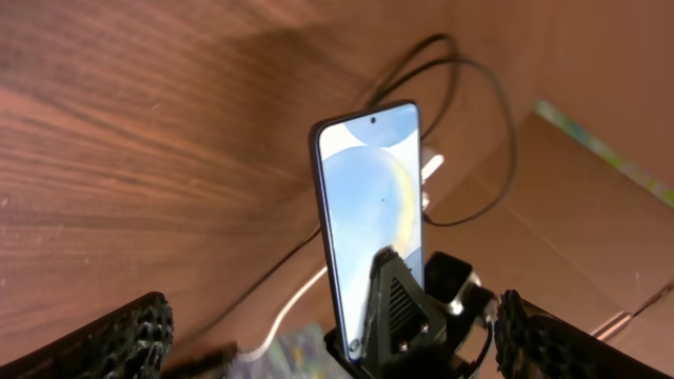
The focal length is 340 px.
Please check if the fingers are aligned to the phone at x=363, y=143 within 4 centimetres. -> Yes.
How far forward along the gripper's axis does the phone at x=363, y=143 sit relative to the gripper's fingertips? In centimetres, please. No need to be exact. Spell it out. -> Ten centimetres.
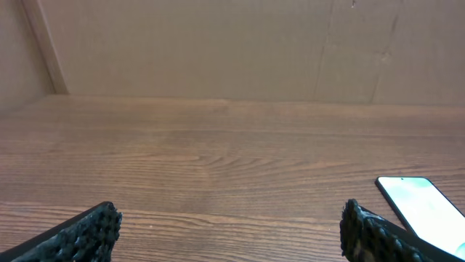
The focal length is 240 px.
How far forward along the gripper's axis does the phone at x=431, y=217 sit relative to the gripper's fingertips? In centimetres, please. No need to be exact. Spell it out. -> Fourteen centimetres.
